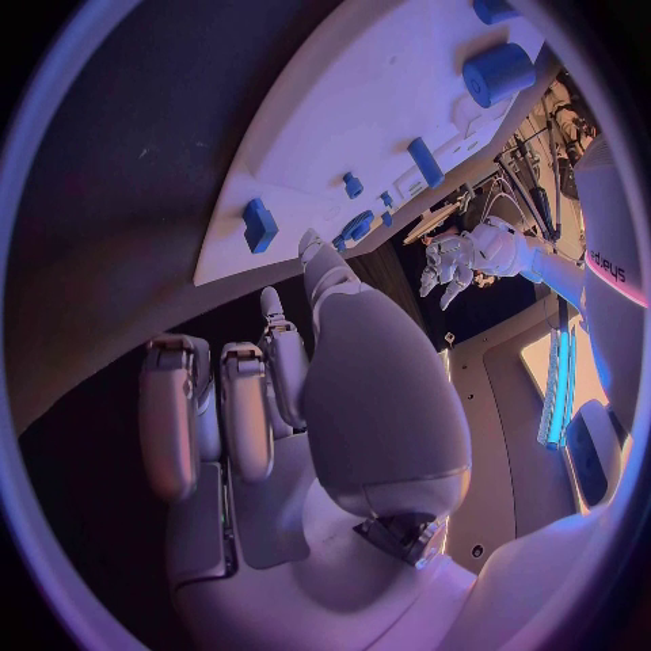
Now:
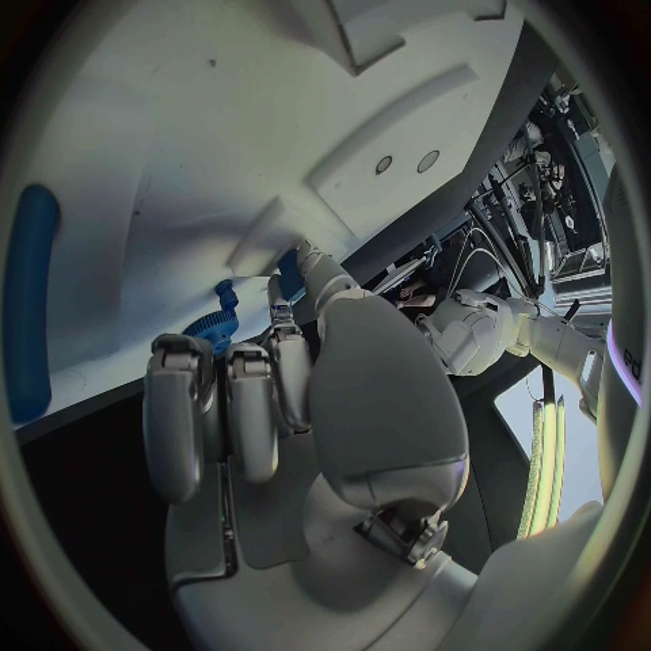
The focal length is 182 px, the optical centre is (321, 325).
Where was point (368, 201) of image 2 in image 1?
[442, 164]
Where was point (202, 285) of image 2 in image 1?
[379, 192]
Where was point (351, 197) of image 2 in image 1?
[439, 163]
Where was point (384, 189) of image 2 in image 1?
[449, 159]
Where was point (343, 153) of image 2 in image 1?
[442, 150]
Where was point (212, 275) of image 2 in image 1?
[384, 188]
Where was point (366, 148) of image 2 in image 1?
[450, 148]
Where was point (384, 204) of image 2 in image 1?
[447, 165]
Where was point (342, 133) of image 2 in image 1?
[444, 143]
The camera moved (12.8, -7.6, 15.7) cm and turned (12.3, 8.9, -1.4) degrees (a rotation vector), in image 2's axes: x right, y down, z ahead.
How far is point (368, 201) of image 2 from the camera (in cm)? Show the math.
Match in image 1: (442, 164)
Lens distortion: too large to triangulate
Estimated depth ≈ 12.4 cm
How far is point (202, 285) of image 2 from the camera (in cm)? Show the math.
Match in image 1: (379, 192)
Lens distortion: too large to triangulate
Estimated depth ≈ 10.8 cm
